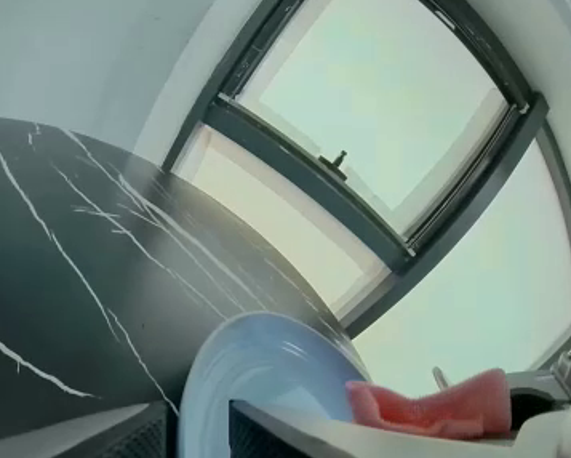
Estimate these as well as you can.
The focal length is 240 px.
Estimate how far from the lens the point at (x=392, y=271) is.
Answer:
Looks like 0.957 meters.
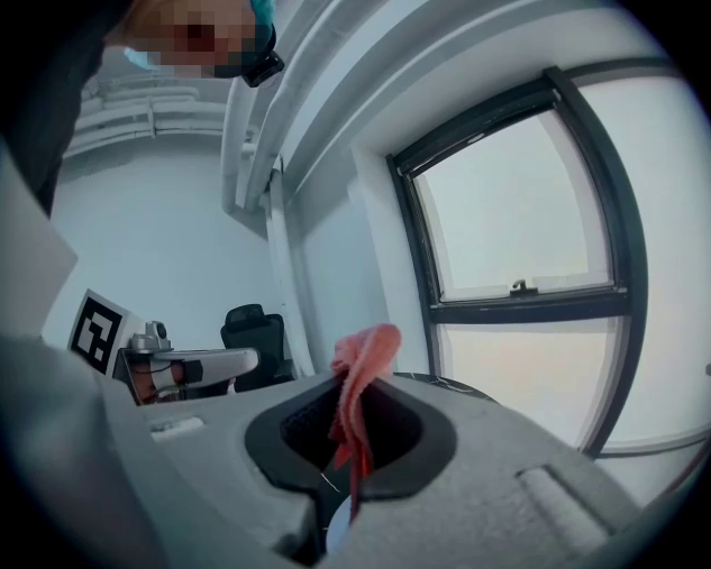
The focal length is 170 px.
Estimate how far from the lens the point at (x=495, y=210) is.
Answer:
Looks like 0.562 meters.
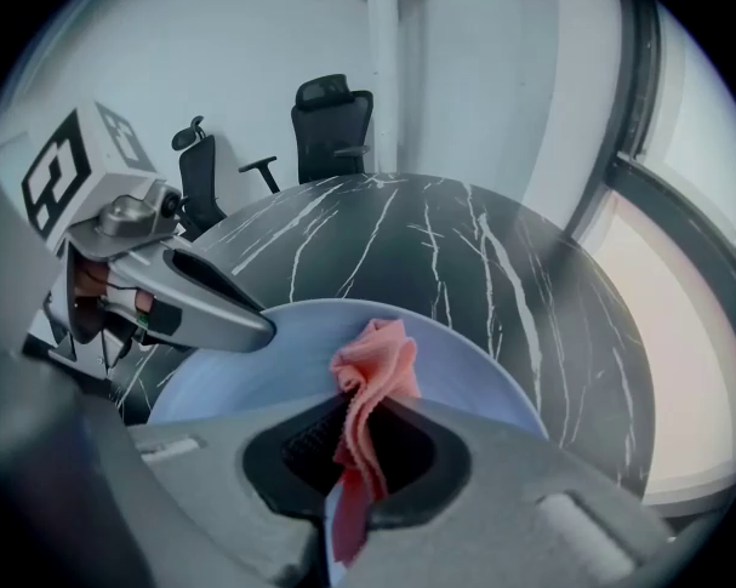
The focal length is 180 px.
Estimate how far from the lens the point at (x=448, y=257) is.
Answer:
Looks like 0.204 meters.
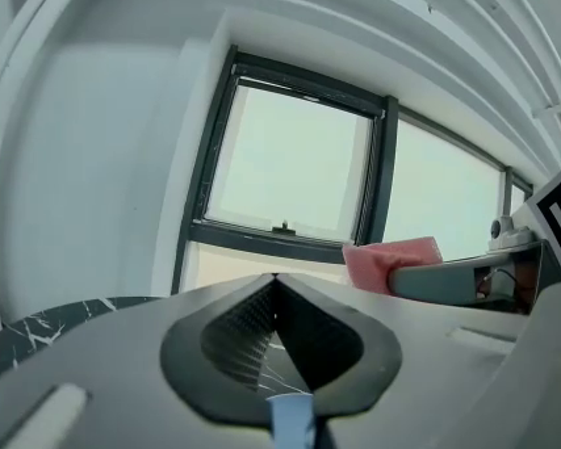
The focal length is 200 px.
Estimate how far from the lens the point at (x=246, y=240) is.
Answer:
Looks like 0.914 meters.
